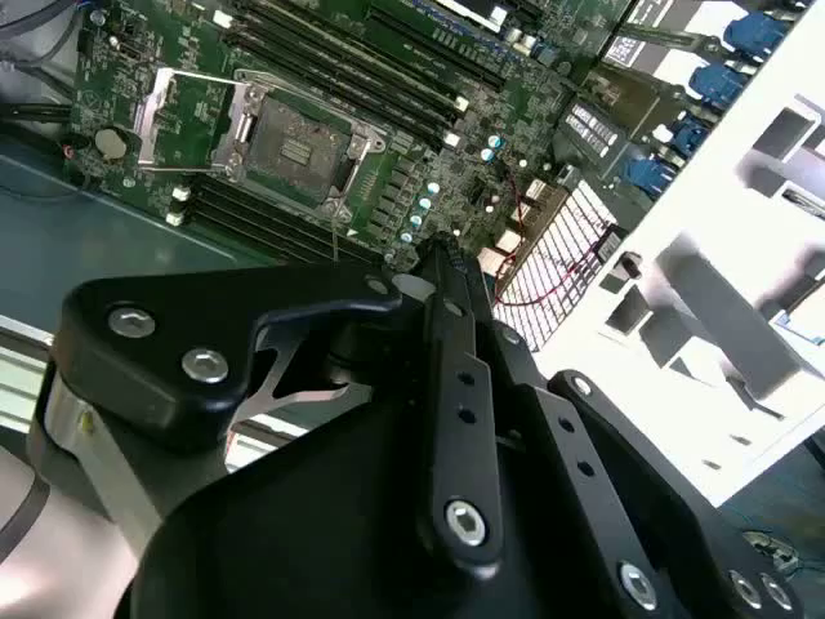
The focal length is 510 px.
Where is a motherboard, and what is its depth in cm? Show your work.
Pixel: (293, 129)
Opposite edges: (74, 135), (553, 135)
Apparent size = 553 − 74 = 479 px
Physical size ≈ 31.8 cm
Depth = focal length × physical size ÷ apparent size = 510 × 31.8 ÷ 479 = 33.9 cm
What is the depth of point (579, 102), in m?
0.301
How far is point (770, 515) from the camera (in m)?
1.745
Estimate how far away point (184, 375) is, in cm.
7.1
